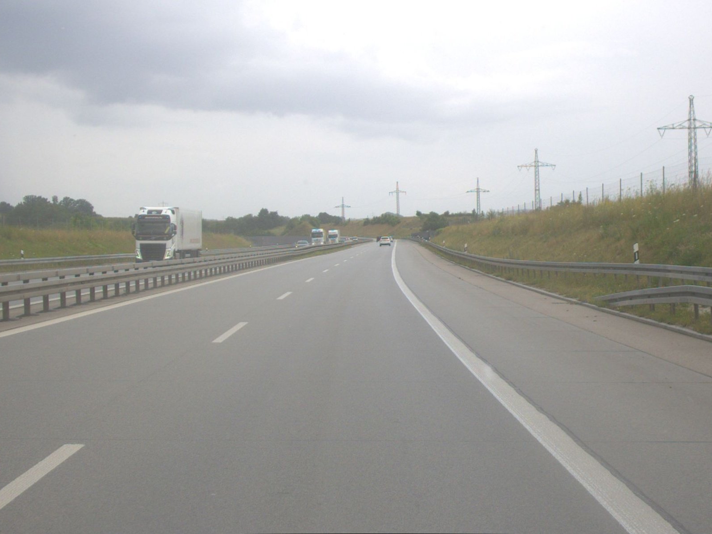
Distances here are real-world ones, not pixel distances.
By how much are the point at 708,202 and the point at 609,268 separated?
3.60 metres

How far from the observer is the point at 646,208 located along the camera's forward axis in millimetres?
54879

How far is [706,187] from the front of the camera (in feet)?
157

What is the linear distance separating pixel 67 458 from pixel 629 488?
389cm

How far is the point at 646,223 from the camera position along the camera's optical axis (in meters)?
51.1

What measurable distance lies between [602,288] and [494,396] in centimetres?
2651

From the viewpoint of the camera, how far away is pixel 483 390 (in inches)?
623

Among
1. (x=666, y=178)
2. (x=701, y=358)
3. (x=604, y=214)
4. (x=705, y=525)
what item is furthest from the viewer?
(x=604, y=214)

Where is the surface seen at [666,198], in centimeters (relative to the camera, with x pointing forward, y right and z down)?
(5230, 1066, -234)

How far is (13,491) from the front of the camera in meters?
9.25

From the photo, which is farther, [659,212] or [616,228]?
[616,228]

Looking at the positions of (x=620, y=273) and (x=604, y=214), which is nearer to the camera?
(x=620, y=273)

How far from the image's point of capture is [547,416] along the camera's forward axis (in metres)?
13.4

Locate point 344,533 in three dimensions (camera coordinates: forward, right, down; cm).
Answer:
(800, -6, 139)

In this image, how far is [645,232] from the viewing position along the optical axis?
161 feet

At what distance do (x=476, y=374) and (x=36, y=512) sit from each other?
9844 millimetres

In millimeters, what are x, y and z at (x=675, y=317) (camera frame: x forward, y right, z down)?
(28166, 5906, 926)

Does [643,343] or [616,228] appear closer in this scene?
[643,343]

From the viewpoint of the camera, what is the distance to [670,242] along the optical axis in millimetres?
44855

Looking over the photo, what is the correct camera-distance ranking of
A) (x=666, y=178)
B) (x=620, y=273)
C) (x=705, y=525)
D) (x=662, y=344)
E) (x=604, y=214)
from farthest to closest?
(x=604, y=214)
(x=666, y=178)
(x=620, y=273)
(x=662, y=344)
(x=705, y=525)

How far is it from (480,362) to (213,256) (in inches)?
1852

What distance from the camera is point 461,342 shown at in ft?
75.7

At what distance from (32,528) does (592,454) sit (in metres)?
4.62
